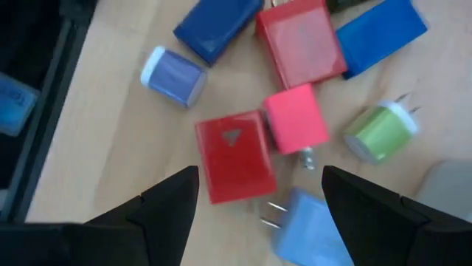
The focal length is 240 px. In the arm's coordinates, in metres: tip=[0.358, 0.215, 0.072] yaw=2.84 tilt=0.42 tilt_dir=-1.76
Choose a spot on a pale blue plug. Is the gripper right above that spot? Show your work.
Pale blue plug: at (309, 222)
Going straight down, the gripper lands at: (257, 168)
Gap right in the image ≈ 0.031 m
Gap up in the image ≈ -0.033 m
Image right, in the arm's axes = (cos(yaw), sin(yaw)) = (cos(2.84), sin(2.84)) = (-0.955, 0.297)
Image up, in the arm's axes = (-sin(yaw), cos(yaw)) = (-0.297, -0.955)
Move = gap right × image right + gap up × image up = 0.031 × (-0.955, 0.297) + (-0.033) × (-0.297, -0.955) = (-0.020, 0.041) m
Target = tip + move = (0.358, 0.215) + (-0.020, 0.041) = (0.338, 0.256) m
Distance to move = √((-0.020)² + 0.041²) = 0.046 m
Lined up (within 0.02 m)? 0.046 ≥ 0.02, so no
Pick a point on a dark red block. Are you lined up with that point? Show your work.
Dark red block: at (234, 154)
Going straight down, the gripper lands at: (257, 168)
Gap right in the image ≈ -0.014 m
Gap up in the image ≈ 0.008 m
Image right, in the arm's axes = (cos(yaw), sin(yaw)) = (cos(2.84), sin(2.84)) = (-0.955, 0.297)
Image up, in the arm's axes = (-sin(yaw), cos(yaw)) = (-0.297, -0.955)
Move = gap right × image right + gap up × image up = -0.014 × (-0.955, 0.297) + 0.008 × (-0.297, -0.955) = (0.011, -0.012) m
Target = tip + move = (0.358, 0.215) + (0.011, -0.012) = (0.369, 0.203) m
Distance to move = √(0.011² + (-0.012)²) = 0.016 m
Lined up (within 0.02 m)? 0.016 < 0.02, so yes
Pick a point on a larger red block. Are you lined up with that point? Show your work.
Larger red block: at (301, 42)
Going straight down, the gripper lands at: (257, 168)
Gap right in the image ≈ 0.027 m
Gap up in the image ≈ 0.077 m
Image right, in the arm's axes = (cos(yaw), sin(yaw)) = (cos(2.84), sin(2.84)) = (-0.955, 0.297)
Image up, in the arm's axes = (-sin(yaw), cos(yaw)) = (-0.297, -0.955)
Move = gap right × image right + gap up × image up = 0.027 × (-0.955, 0.297) + 0.077 × (-0.297, -0.955) = (-0.049, -0.066) m
Target = tip + move = (0.358, 0.215) + (-0.049, -0.066) = (0.309, 0.149) m
Distance to move = √((-0.049)² + (-0.066)²) = 0.082 m
Lined up (within 0.02 m)? 0.082 ≥ 0.02, so no
